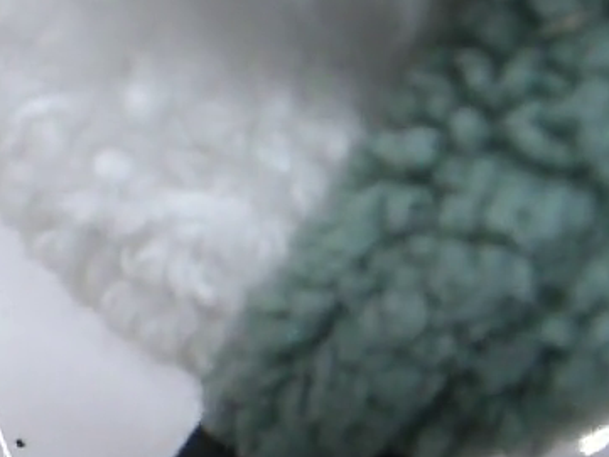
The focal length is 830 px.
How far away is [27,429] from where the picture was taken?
6.82 inches

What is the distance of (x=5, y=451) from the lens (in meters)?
0.17

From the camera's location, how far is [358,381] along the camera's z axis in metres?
0.09

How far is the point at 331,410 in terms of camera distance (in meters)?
0.09

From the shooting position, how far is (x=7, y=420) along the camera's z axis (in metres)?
0.17

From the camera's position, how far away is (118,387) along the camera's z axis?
174 mm

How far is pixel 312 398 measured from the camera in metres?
0.09

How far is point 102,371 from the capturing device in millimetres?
175

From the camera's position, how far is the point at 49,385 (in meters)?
0.17
